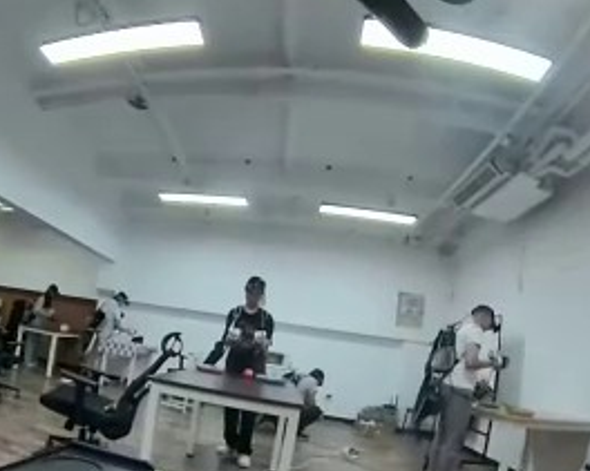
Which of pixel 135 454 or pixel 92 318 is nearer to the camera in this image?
pixel 135 454

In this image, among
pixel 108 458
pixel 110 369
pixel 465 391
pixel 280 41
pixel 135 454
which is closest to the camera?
pixel 108 458

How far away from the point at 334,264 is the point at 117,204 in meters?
3.640

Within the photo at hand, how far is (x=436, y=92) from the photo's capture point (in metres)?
3.157

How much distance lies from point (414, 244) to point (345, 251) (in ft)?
3.787

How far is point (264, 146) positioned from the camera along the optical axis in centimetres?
418.3

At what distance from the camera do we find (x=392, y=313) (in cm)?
527.9

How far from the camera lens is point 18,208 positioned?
117.24 inches

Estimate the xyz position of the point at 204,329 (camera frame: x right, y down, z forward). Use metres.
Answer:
(-1.386, 1.451, 4.980)

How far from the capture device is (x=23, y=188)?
3.003m

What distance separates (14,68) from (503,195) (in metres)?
5.223

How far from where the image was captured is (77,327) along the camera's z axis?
455.4 cm

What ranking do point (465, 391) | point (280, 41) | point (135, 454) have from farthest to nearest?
point (280, 41), point (465, 391), point (135, 454)

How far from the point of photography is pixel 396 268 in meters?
5.459

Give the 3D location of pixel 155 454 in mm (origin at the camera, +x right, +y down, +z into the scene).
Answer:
(-1022, 1682, 2075)

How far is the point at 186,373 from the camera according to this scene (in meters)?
1.923

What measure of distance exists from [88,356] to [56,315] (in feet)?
3.366

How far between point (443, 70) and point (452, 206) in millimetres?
1705

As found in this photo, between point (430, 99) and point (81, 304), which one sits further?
point (81, 304)

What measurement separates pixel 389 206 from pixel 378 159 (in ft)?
2.803

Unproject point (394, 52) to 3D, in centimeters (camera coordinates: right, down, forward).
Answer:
(90.0, -159.7, 295.1)

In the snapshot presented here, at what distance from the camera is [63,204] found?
3727 mm

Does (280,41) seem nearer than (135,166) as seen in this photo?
Yes
